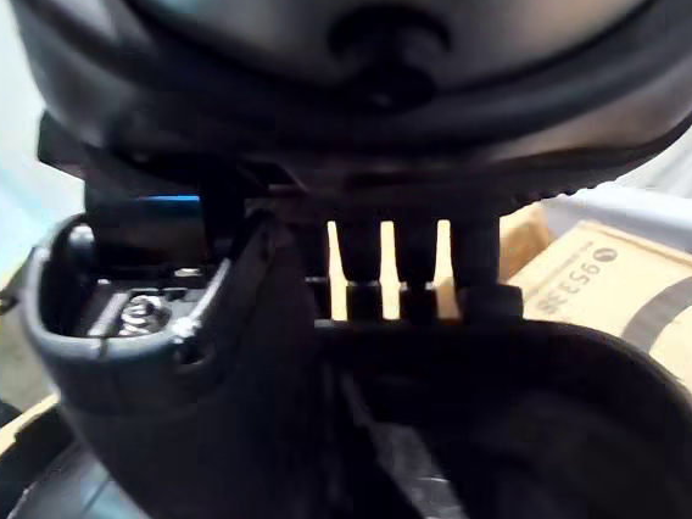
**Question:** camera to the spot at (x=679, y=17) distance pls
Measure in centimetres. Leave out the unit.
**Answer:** 4.2

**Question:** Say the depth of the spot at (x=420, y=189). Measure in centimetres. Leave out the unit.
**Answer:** 6.8

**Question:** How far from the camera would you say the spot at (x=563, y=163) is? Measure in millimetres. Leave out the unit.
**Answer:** 62

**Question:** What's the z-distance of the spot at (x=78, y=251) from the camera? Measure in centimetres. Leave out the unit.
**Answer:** 5.8

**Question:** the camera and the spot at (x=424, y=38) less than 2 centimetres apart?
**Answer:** No

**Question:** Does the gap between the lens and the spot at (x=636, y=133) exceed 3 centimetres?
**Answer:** Yes

